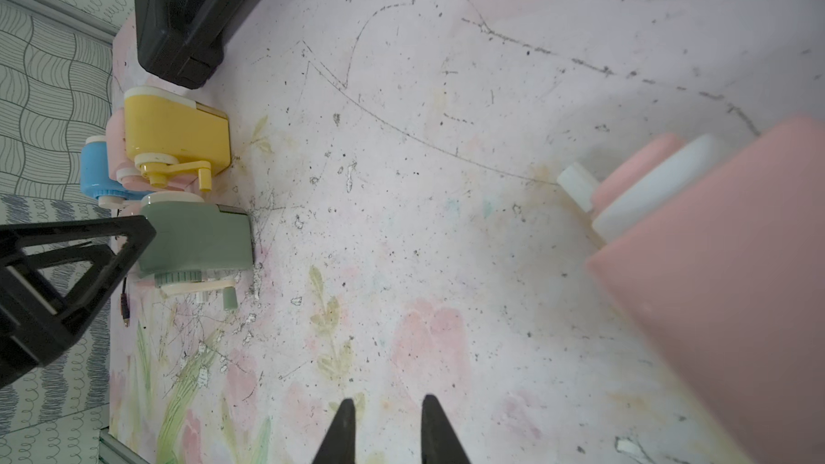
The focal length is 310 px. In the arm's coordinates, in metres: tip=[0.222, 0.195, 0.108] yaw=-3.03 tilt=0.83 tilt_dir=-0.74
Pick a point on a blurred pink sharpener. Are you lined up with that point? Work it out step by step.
Blurred pink sharpener: pixel (732, 266)
Where the gripper would land, going straight down: (485, 355)
Error right in the picture ≈ 0.081 m
Error up in the picture ≈ 0.042 m
Picture right, in the arm's axes = (cos(yaw), sin(yaw)) = (cos(-3.03), sin(-3.03)) = (-0.994, -0.111)
Picture up, in the arm's axes = (-sin(yaw), cos(yaw)) = (0.111, -0.994)
Move = error right · picture right + error up · picture up = 0.081 · (-0.994, -0.111) + 0.042 · (0.111, -0.994) = (-0.076, -0.051) m
Goal = tip + move = (0.222, 0.195) + (-0.076, -0.051) = (0.146, 0.144) m
Distance to move = √((-0.076)² + (-0.051)²) = 0.092 m
Lined up (within 0.02 m)? 0.092 ≥ 0.02, so no
